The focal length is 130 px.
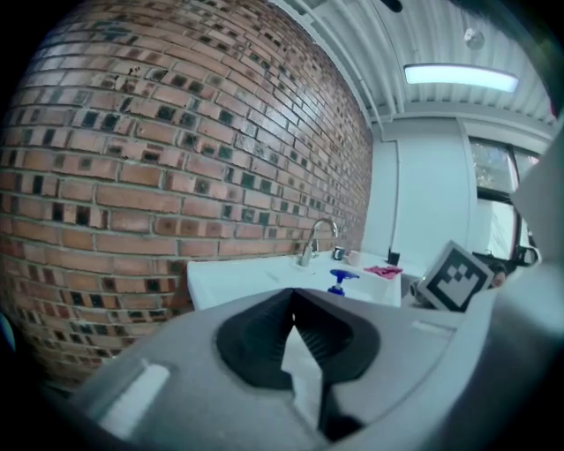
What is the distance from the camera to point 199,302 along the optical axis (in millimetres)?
242

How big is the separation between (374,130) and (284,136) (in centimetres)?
197.0

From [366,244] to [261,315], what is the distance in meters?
1.86

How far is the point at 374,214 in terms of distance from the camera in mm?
1497

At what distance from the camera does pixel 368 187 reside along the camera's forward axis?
4.789ft

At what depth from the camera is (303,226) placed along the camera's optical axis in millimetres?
684

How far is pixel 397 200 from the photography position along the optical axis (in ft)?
4.23

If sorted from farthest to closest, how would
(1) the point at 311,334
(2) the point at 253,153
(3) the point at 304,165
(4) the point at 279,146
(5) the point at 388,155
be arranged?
(5) the point at 388,155, (3) the point at 304,165, (4) the point at 279,146, (2) the point at 253,153, (1) the point at 311,334

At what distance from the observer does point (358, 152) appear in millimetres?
1102

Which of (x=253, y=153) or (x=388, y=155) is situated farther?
(x=388, y=155)

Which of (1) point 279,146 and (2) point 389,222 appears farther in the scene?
(2) point 389,222

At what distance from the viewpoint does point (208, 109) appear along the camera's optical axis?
294mm

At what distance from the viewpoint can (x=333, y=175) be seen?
2.658ft

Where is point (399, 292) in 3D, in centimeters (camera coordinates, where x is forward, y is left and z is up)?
(41.3, -49.5, -28.9)

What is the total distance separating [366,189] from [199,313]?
1783mm

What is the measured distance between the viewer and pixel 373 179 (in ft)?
4.95

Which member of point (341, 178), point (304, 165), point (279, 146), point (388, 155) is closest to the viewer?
point (279, 146)

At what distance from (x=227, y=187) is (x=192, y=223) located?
5.96 inches

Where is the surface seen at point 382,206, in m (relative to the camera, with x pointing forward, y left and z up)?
(1.434, -1.283, 0.247)

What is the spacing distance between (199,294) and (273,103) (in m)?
0.70

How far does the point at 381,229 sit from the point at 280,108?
66.57 inches

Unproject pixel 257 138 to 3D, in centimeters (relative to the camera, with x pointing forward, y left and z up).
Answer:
(42.4, 9.1, 31.5)

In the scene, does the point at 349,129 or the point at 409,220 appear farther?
the point at 409,220
